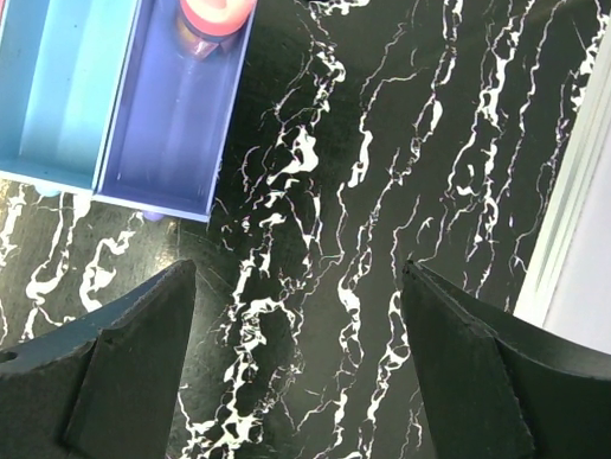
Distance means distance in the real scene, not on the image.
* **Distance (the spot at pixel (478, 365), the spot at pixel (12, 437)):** 3in
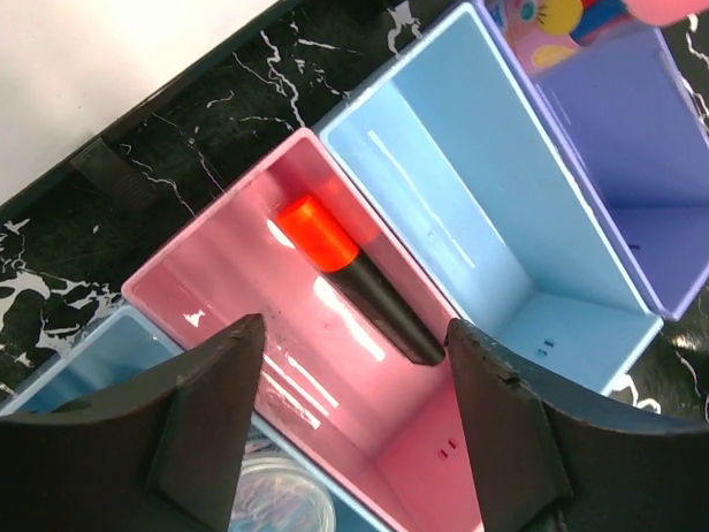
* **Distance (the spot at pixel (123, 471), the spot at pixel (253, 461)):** 5in
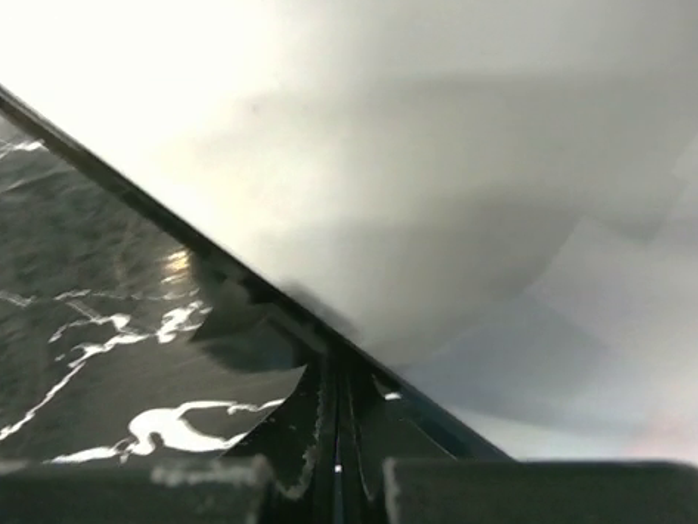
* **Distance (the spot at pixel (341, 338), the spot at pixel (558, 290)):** 2in
